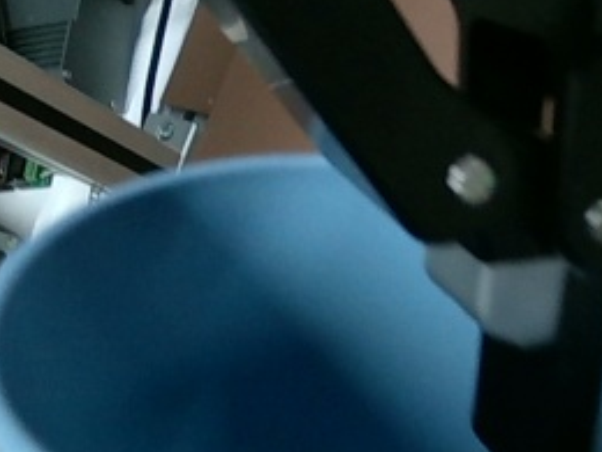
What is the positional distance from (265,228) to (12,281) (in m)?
0.04

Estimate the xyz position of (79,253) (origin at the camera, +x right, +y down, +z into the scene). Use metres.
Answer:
(-0.030, 0.004, 0.129)

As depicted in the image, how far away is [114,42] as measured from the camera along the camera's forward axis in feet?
1.98

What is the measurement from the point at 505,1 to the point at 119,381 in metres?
0.08

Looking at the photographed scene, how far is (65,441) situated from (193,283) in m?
0.03

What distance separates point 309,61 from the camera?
9.4 cm

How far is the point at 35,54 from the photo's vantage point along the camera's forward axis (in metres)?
0.59

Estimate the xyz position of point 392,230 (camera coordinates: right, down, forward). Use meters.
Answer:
(0.015, 0.001, 0.144)

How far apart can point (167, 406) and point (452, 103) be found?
0.244ft

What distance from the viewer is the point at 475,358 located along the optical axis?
0.482ft

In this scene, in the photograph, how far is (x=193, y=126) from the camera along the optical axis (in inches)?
22.25

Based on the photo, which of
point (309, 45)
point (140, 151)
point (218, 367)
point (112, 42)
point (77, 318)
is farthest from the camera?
point (112, 42)

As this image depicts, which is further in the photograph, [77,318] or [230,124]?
[230,124]

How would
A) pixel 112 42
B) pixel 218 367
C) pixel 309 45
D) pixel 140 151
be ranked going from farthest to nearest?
pixel 112 42 → pixel 140 151 → pixel 218 367 → pixel 309 45

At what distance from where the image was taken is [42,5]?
1.951 feet

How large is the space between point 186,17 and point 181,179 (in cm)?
48.2

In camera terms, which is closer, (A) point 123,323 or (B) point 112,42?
(A) point 123,323

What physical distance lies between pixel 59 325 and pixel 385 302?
5.3cm

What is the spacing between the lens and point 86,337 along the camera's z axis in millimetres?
132

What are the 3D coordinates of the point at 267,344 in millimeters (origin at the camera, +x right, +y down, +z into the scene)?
(-5, 20, 154)

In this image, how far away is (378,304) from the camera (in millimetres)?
151

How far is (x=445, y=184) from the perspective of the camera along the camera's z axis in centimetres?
10.4

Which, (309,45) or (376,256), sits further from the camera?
(376,256)
